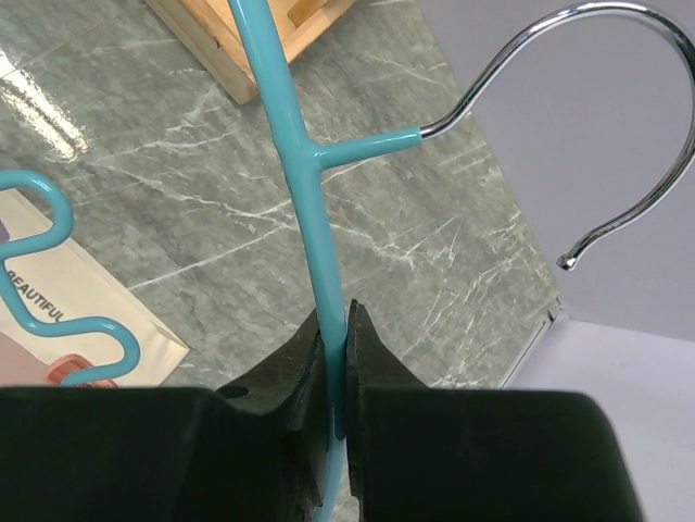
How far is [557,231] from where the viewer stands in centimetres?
59.2

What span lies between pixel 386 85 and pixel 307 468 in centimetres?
46.4

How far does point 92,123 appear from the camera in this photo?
329 millimetres

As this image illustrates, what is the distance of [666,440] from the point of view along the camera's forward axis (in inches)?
19.56

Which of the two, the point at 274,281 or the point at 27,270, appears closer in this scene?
the point at 27,270

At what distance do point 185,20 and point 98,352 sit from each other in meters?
0.270

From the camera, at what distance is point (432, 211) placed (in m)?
0.521

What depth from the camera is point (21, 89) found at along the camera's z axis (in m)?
0.305

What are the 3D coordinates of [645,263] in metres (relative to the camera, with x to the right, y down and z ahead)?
(0.362, 0.006, 0.528)

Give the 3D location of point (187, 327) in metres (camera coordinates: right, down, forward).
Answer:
(-0.149, 0.061, 0.377)

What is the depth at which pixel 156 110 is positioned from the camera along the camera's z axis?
1.157ft

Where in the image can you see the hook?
(500, 61)

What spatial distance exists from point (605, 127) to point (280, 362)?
47.5cm

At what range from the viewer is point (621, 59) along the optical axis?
38.7 cm

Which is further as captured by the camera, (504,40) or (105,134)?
(504,40)

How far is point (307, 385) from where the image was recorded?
0.261 ft

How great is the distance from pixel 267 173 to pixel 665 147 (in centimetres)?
38.9
